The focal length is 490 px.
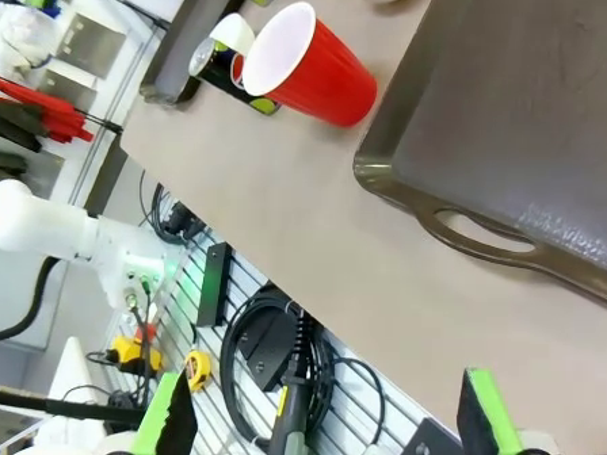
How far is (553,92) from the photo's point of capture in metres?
0.322

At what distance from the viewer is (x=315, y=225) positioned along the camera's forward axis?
480 millimetres

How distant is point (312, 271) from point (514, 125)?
0.742ft

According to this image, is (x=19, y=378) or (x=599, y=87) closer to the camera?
(x=599, y=87)

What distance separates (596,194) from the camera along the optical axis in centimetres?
27.9

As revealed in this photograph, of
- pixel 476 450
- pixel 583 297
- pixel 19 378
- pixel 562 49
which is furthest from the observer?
pixel 19 378

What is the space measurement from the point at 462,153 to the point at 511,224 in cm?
7.7

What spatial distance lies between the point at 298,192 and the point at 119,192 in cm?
339.5

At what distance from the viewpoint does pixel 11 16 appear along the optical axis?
3.184m

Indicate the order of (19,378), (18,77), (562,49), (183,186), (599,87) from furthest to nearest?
(19,378) > (18,77) > (183,186) > (562,49) > (599,87)

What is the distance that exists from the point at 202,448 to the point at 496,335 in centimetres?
59.9

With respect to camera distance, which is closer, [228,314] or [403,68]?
[403,68]

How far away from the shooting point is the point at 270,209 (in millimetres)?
543

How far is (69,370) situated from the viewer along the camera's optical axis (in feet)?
3.729

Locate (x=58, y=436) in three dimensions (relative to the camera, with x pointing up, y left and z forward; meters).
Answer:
(-0.518, 0.614, 1.044)

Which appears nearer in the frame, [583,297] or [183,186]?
[583,297]

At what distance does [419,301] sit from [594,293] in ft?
0.470

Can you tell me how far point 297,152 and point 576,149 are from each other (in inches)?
12.29

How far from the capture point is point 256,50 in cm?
45.9

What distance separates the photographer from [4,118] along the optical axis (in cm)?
329.2

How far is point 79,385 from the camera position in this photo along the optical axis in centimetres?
106.2

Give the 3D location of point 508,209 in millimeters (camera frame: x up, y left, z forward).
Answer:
(14, -145, 327)

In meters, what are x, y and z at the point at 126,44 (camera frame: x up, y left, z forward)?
(1.539, 1.481, 3.739)
